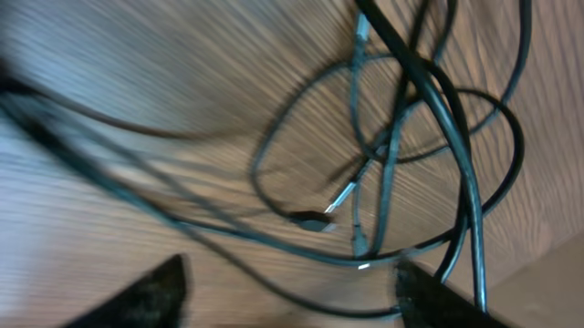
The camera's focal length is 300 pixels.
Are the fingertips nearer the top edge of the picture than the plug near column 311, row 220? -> No.
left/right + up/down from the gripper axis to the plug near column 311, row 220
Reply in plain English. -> Go 0.016 m to the right and 0.078 m down.
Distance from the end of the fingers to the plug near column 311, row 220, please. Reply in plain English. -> I estimate 0.152 m.
